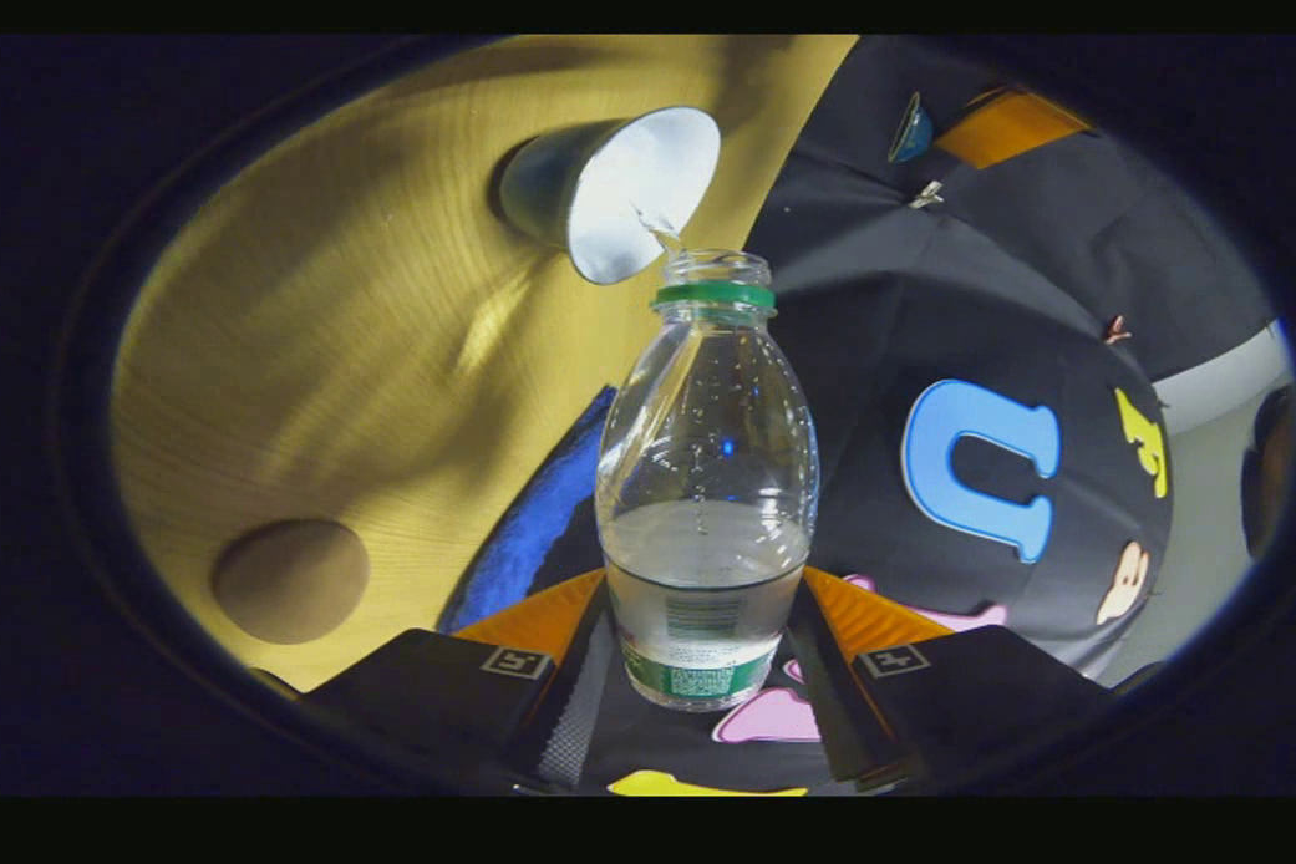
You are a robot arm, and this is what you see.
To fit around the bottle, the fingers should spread 5.9 centimeters.
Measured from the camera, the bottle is 9.7 centimeters away.
